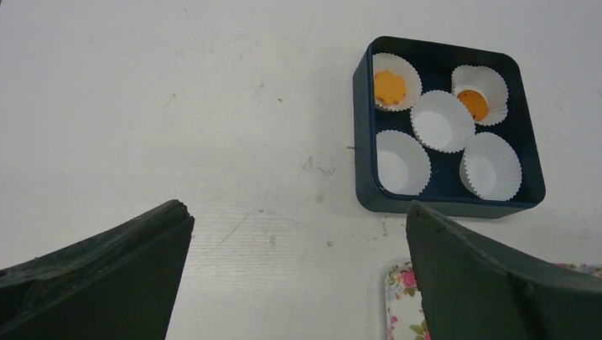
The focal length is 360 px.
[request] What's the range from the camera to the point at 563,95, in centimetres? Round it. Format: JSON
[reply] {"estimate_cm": 49}
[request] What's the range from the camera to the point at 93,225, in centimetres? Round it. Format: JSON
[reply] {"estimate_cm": 34}
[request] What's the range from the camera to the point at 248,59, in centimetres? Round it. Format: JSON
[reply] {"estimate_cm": 42}
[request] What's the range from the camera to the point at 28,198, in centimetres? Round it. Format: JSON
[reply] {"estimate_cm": 34}
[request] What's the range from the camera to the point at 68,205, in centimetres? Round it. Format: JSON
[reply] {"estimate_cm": 34}
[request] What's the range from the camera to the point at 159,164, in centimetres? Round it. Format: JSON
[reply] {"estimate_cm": 37}
